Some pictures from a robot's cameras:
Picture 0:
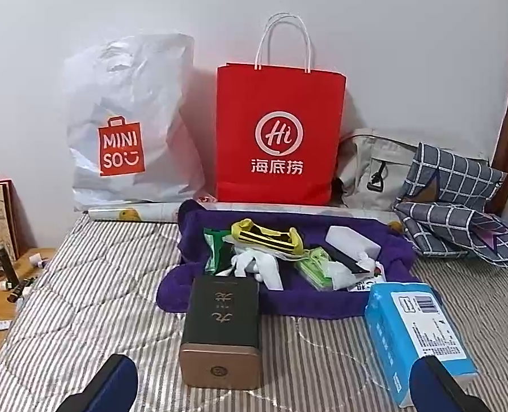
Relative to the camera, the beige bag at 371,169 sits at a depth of 67 centimetres.
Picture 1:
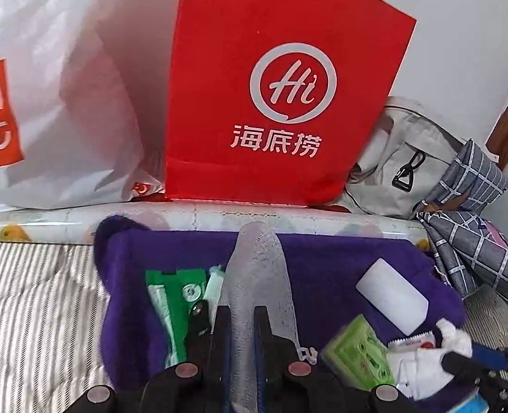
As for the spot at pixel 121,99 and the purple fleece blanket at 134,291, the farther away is the spot at pixel 121,99.
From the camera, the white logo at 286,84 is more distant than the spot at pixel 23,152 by 8 centimetres.
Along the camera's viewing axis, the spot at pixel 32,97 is 15 centimetres out.
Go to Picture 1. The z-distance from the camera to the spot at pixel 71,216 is 23 centimetres.
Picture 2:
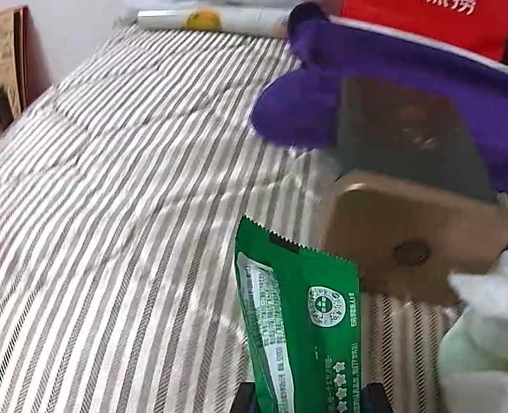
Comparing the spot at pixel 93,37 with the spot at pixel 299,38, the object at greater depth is the spot at pixel 93,37.
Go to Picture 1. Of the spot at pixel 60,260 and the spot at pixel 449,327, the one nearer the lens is the spot at pixel 449,327.
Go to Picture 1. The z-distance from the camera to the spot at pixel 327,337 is 23 centimetres.
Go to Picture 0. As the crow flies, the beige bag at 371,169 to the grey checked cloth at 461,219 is 23 centimetres.
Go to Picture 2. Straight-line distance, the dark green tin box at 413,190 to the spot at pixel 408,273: 4 centimetres.
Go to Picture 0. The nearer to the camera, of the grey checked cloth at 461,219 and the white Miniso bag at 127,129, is the grey checked cloth.
